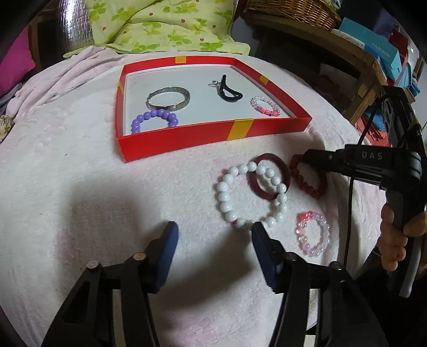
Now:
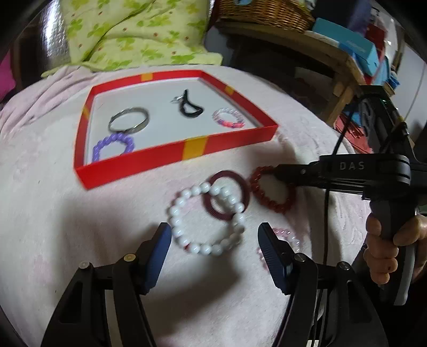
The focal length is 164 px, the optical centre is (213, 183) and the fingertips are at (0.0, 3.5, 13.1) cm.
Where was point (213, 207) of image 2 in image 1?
[259, 186]
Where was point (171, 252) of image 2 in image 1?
[218, 227]
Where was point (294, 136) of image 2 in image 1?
[322, 130]
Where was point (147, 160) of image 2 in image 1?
[192, 136]
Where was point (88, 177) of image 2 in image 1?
[128, 149]
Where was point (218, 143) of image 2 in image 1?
[259, 128]
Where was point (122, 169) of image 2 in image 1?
[165, 143]
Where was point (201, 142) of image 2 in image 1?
[247, 124]
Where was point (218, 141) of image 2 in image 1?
[261, 125]
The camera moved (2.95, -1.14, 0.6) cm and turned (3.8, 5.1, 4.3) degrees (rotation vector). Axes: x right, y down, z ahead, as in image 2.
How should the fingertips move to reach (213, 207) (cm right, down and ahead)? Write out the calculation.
In image 1: (259, 186)
Lens distortion: small
Corrected for the turn = (259, 186) rotated by (-3.8, -5.1, -4.3) degrees = (244, 194)
Disparity in x = 244 - 213 = 31 px
Pixels from centre = 244 - 213 = 31 px
Depth = (focal length * move right - pixels from centre * move ahead) / disparity = (164 * 2.95 - 31 * 0.6) / 31 = (483.8 - 18.6) / 31 = 465.2 / 31 = 15.0 cm
Right of the camera = (x - centre x) * depth / focal length = (213 - 213) * 15.0 / 164 = 0.0 cm
Down from the camera = (y - centre y) * depth / focal length = (207 - 183) * 15.0 / 164 = 2.2 cm
Offset = (right, down, depth) - fingertips = (0.0, 2.2, 15.0) - (0.0, 3.5, 13.1) = (0.0, -1.3, 1.9) cm
Would the fingertips close on that exact spot? no
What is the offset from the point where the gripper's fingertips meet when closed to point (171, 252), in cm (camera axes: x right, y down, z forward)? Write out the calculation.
In image 1: (218, 227)
Lens distortion: too large to triangulate
Depth: about 12.0 cm
Right of the camera: about -3.4 cm
Down from the camera: about 5.5 cm
Offset = (right, down, depth) - fingertips = (-3.4, 5.5, 12.0) - (0.0, 3.5, 13.1) = (-3.4, 2.0, -1.1) cm
Would the fingertips close on that exact spot? maybe
